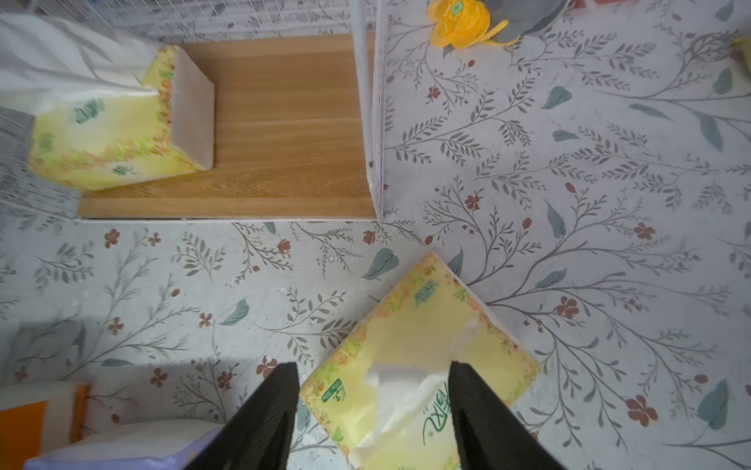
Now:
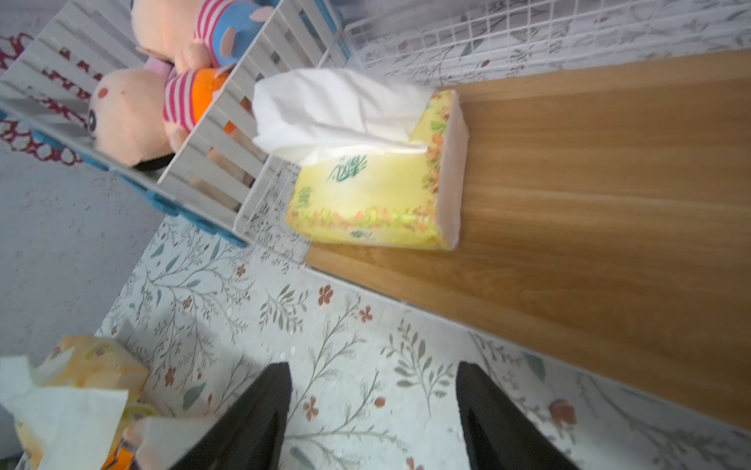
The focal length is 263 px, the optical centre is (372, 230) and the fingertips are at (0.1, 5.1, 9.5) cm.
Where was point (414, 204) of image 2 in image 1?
[152, 133]
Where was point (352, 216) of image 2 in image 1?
[102, 151]
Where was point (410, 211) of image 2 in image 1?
[150, 139]
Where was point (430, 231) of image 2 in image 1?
[173, 152]
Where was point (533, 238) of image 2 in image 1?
[260, 152]
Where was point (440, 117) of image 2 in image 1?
[166, 67]
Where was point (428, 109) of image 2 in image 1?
[156, 60]
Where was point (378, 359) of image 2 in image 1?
[170, 266]
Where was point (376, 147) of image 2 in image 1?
[111, 91]
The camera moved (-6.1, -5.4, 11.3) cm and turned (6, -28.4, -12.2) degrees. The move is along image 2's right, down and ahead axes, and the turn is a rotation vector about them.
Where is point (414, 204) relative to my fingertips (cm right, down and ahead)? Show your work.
Match in image 1: (152, 133)
Lens distortion: small
Corrected for the turn = (152, 133) rotated by (-6, 28.4, 12.2) degrees = (337, 158)
Shift in x = 337 - 414 = -77 px
Pixels from centre = 337 - 372 = -35 px
Depth = (focal length × move right - pixels from centre × move ahead) / shift = (263 × (-6.1) - (-35) × 11.3) / (-77) = (-1604.3 - (-395.5)) / (-77) = -1208.8 / (-77) = 15.7 cm
Right of the camera = (x - centre x) × depth / focal length = (414 - 372) × 15.7 / 263 = 2.5 cm
Down from the camera = (y - centre y) × depth / focal length = (204 - 230) × 15.7 / 263 = -1.6 cm
From the fingertips = (right, down, depth) - fingertips = (2.5, -1.6, 15.7) - (0.1, 5.1, 9.5) = (2.4, -6.7, 6.2) cm
Would the fingertips close on that exact spot? no
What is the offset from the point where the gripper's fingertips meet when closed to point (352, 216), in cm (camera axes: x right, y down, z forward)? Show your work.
Match in image 1: (102, 151)
Lens distortion: small, but non-square pixels can throw off triangulation
Depth by eye ≈ 17.1 cm
Right of the camera = (x - centre x) × depth / focal length = (352 - 372) × 17.1 / 263 = -1.3 cm
Down from the camera = (y - centre y) × depth / focal length = (216 - 230) × 17.1 / 263 = -0.9 cm
From the fingertips = (right, down, depth) - fingertips = (-1.3, -0.9, 17.1) - (0.1, 5.1, 9.5) = (-1.4, -6.0, 7.6) cm
Would the fingertips close on that exact spot? no
